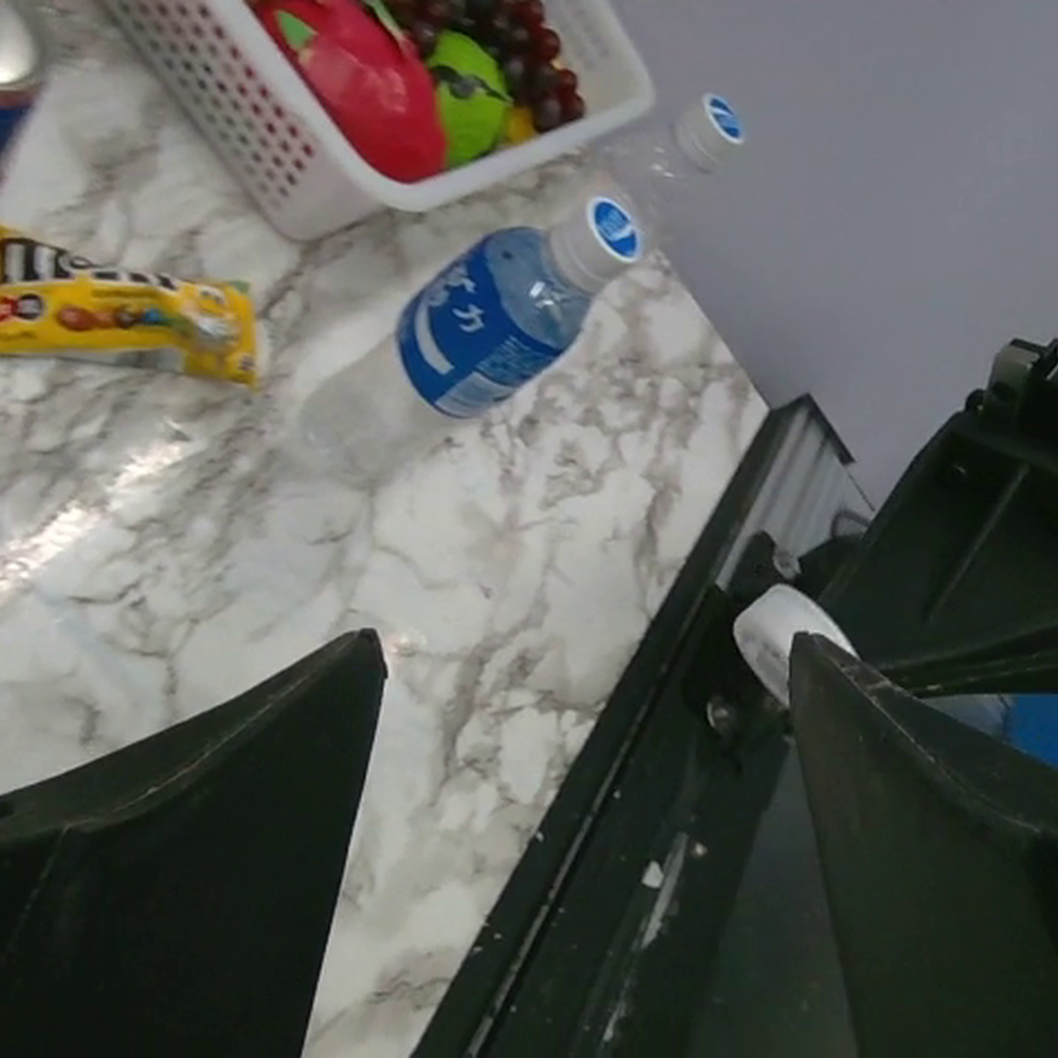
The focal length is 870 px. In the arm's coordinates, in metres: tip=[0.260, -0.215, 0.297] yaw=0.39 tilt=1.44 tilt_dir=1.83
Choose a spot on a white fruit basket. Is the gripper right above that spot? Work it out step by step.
White fruit basket: at (212, 54)
Where the gripper would land: (85, 848)
Offset right in the picture ≈ -0.063 m, after correcting for the viewing angle (in raw pixels, the point is right of the landing spot)
Offset up in the picture ≈ 0.348 m
Picture right, in the arm's axes = (cos(yaw), sin(yaw)) = (cos(0.39), sin(0.39)) = (0.925, 0.380)
Picture up, in the arm's axes = (-sin(yaw), cos(yaw)) = (-0.380, 0.925)
Move = offset right · picture right + offset up · picture up = -0.063 · (0.925, 0.380) + 0.348 · (-0.380, 0.925) = (-0.191, 0.298) m
Target = tip + move = (0.260, -0.215) + (-0.191, 0.298) = (0.069, 0.083) m
Distance to move = √((-0.191)² + 0.298²) = 0.354 m
Lined up (within 0.02 m)? 0.354 ≥ 0.02, so no
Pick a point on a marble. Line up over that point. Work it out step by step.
Marble: at (124, 556)
Where the gripper would land: (85, 848)
Offset right in the picture ≈ -0.019 m, after correcting for the viewing angle (in raw pixels, the point is right of the landing spot)
Offset up in the picture ≈ 0.117 m
Picture right, in the arm's axes = (cos(yaw), sin(yaw)) = (cos(0.39), sin(0.39)) = (0.925, 0.380)
Picture up, in the arm's axes = (-sin(yaw), cos(yaw)) = (-0.380, 0.925)
Move = offset right · picture right + offset up · picture up = -0.019 · (0.925, 0.380) + 0.117 · (-0.380, 0.925) = (-0.062, 0.101) m
Target = tip + move = (0.260, -0.215) + (-0.062, 0.101) = (0.198, -0.114) m
Distance to move = √((-0.062)² + 0.101²) = 0.119 m
Lined up before moving (within 0.02 m)? 0.119 ≥ 0.02, so no
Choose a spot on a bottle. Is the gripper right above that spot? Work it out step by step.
Bottle: at (503, 309)
Where the gripper would land: (85, 848)
Offset right in the picture ≈ 0.054 m
Offset up in the picture ≈ 0.195 m
Picture right, in the arm's axes = (cos(yaw), sin(yaw)) = (cos(0.39), sin(0.39)) = (0.925, 0.380)
Picture up, in the arm's axes = (-sin(yaw), cos(yaw)) = (-0.380, 0.925)
Move = offset right · picture right + offset up · picture up = 0.054 · (0.925, 0.380) + 0.195 · (-0.380, 0.925) = (-0.024, 0.201) m
Target = tip + move = (0.260, -0.215) + (-0.024, 0.201) = (0.236, -0.014) m
Distance to move = √((-0.024)² + 0.201²) = 0.202 m
Lined up (within 0.02 m)? 0.202 ≥ 0.02, so no
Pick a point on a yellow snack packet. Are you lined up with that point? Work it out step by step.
Yellow snack packet: at (42, 298)
Where the gripper would land: (85, 848)
Offset right in the picture ≈ -0.084 m
Offset up in the picture ≈ 0.202 m
Picture right, in the arm's axes = (cos(yaw), sin(yaw)) = (cos(0.39), sin(0.39)) = (0.925, 0.380)
Picture up, in the arm's axes = (-sin(yaw), cos(yaw)) = (-0.380, 0.925)
Move = offset right · picture right + offset up · picture up = -0.084 · (0.925, 0.380) + 0.202 · (-0.380, 0.925) = (-0.154, 0.155) m
Target = tip + move = (0.260, -0.215) + (-0.154, 0.155) = (0.106, -0.060) m
Distance to move = √((-0.154)² + 0.155²) = 0.218 m
Lined up (within 0.02 m)? 0.218 ≥ 0.02, so no
